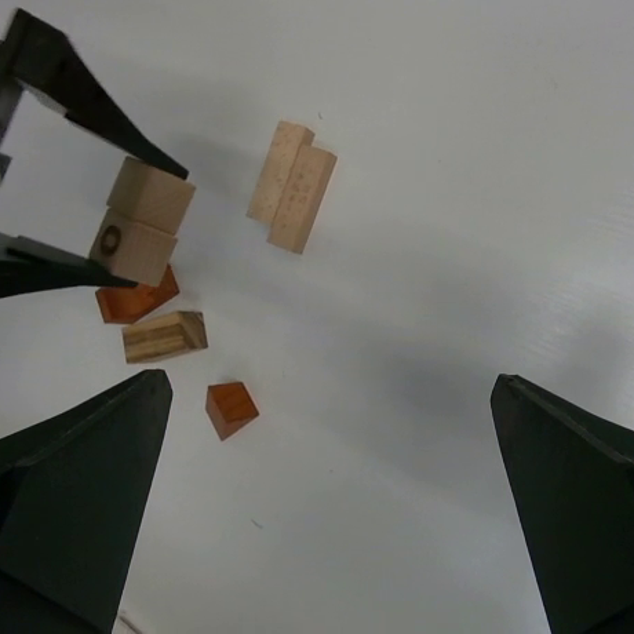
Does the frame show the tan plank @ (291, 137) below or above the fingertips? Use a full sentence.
The tan plank @ (291, 137) appears above the fingertips in the frame.
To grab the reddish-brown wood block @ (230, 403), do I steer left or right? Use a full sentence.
Measured against the claw, the reddish-brown wood block @ (230, 403) lies left.
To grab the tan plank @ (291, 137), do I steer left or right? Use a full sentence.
Measured against the claw, the tan plank @ (291, 137) lies left.
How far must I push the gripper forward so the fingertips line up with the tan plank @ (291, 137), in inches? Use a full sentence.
Only counting the approach direction, the tan plank @ (291, 137) is forward of the fingertip plane by 10.5 inches.
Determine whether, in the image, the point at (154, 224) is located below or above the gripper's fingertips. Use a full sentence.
The point at (154, 224) appears above the gripper's fingertips in the image.
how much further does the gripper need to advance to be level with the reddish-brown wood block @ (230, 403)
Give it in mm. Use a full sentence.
In the pointing direction, the distance still to close between the jaws and the reddish-brown wood block @ (230, 403) is 121 millimetres.
